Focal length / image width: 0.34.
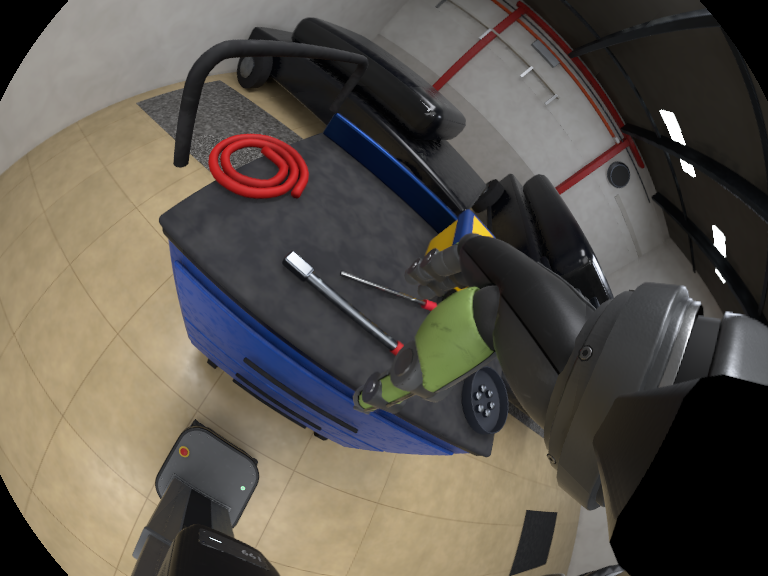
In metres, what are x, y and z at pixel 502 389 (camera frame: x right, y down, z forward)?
(0.352, 0.301, 0.669)

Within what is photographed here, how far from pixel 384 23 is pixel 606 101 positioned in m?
5.27

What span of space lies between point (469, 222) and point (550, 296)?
62.0 cm

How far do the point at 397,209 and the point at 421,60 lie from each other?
19.905ft

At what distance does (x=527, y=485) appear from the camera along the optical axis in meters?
2.08

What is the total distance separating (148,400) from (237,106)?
2.84m

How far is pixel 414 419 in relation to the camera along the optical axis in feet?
1.60

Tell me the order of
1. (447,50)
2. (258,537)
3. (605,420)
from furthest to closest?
(447,50) > (258,537) > (605,420)

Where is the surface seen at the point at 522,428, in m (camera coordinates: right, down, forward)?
(1.660, 1.684, 2.456)

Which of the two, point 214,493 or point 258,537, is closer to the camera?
point 214,493

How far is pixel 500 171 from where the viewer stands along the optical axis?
5436 mm

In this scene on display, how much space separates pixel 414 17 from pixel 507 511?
8.60 metres

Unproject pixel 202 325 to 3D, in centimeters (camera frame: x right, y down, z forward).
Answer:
(-50.4, 10.4, 58.7)

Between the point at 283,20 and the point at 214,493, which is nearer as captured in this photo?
the point at 214,493

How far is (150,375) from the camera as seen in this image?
856 millimetres

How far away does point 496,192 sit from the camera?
12.480 ft

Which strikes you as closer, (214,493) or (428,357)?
(428,357)

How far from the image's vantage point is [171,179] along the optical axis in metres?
1.30

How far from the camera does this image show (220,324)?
50.7cm

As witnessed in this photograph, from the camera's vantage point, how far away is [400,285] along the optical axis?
636mm

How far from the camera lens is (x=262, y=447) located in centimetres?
105.9

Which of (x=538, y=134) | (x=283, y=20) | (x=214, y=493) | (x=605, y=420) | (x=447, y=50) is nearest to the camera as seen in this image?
(x=605, y=420)

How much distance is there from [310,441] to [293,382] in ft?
3.06
